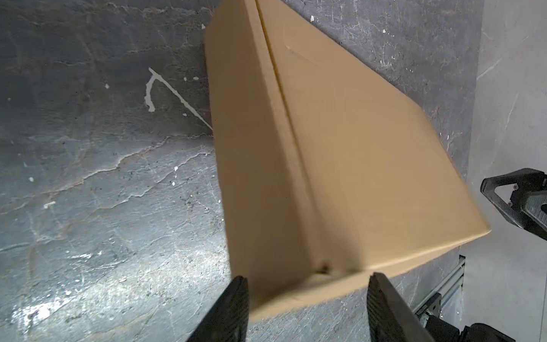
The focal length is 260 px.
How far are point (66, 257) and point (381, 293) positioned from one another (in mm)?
164

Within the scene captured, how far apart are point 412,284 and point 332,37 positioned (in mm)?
426

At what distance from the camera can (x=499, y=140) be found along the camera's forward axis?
1.926ft

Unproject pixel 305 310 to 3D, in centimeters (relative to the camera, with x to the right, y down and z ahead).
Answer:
(3.6, 13.7, 28.2)

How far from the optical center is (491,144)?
1.968ft

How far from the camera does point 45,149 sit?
14.6 cm

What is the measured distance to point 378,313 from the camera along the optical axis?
0.271 feet

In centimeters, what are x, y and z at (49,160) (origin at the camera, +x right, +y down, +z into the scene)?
(-11.2, -0.6, 14.7)

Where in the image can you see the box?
(340, 150)

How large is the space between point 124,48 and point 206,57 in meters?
0.046

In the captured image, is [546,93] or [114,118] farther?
[546,93]

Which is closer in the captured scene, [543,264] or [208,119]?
[208,119]

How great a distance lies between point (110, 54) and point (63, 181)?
0.225 ft

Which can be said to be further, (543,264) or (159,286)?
(543,264)

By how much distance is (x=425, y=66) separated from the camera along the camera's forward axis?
38.3cm

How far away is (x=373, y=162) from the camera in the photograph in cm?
16.0

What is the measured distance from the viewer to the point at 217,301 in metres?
0.090

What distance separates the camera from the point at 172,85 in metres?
0.172
